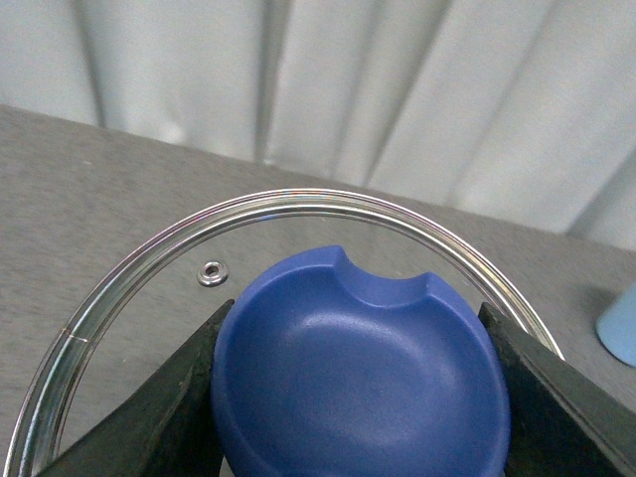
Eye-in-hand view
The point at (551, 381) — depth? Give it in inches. 2.8in.
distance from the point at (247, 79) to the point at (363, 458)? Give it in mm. 394mm.
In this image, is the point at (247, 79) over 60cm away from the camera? No.
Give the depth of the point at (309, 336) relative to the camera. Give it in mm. 87mm.
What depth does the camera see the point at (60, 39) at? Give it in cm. 41.0cm.
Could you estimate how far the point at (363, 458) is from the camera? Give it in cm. 7.6cm.
